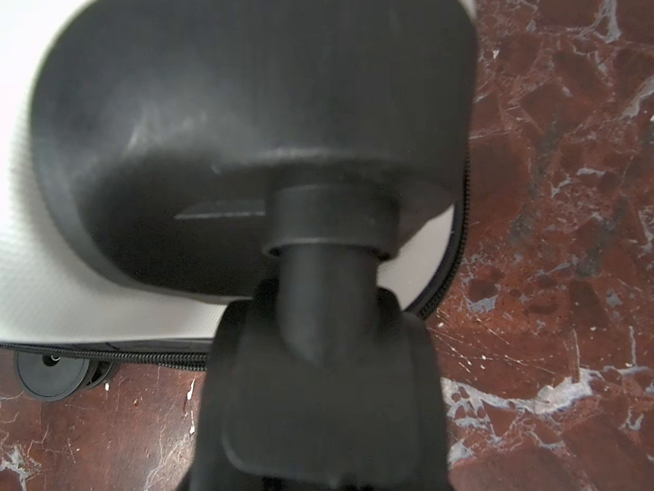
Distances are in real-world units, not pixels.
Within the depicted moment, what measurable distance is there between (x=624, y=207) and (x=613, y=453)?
5.23 inches

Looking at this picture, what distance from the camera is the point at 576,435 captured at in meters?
0.217

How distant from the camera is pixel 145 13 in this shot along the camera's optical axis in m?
0.055

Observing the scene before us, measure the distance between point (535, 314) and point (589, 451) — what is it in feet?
0.238

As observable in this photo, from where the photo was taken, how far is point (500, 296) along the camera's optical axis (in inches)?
9.27

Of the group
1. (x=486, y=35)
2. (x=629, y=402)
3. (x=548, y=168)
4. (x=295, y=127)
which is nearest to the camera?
(x=295, y=127)

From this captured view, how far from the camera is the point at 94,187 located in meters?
0.058

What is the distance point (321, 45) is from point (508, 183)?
23.1cm

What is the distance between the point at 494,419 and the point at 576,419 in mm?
43

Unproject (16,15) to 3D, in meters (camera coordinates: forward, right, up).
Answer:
(0.067, -0.062, 0.043)

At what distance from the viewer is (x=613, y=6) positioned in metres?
0.250

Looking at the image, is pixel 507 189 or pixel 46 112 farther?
pixel 507 189

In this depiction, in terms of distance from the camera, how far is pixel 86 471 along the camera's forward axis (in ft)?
0.897

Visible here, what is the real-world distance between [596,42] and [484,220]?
0.136 m

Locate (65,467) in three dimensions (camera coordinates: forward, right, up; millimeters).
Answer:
(278, -206, -163)

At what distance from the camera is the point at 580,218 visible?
0.233 metres

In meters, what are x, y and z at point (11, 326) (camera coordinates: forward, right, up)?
(0.073, -0.066, -0.016)

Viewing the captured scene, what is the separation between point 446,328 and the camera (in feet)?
0.783

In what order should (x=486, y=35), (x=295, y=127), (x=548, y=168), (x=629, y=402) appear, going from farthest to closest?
(x=486, y=35), (x=548, y=168), (x=629, y=402), (x=295, y=127)

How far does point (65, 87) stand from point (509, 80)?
27.5 cm

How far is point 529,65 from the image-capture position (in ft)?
0.836

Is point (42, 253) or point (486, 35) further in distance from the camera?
point (486, 35)

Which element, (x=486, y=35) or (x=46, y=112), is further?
(x=486, y=35)
